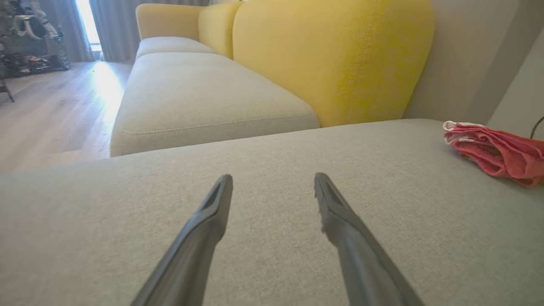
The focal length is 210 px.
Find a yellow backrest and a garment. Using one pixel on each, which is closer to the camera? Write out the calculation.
Yellow backrest: pixel (332, 59), depth: about 60.9 cm
Garment: pixel (497, 153), depth: about 30.1 cm
Depths: 30.1 < 60.9
Closer: garment
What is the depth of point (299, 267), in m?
0.168
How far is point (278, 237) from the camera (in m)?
0.189
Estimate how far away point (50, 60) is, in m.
2.143
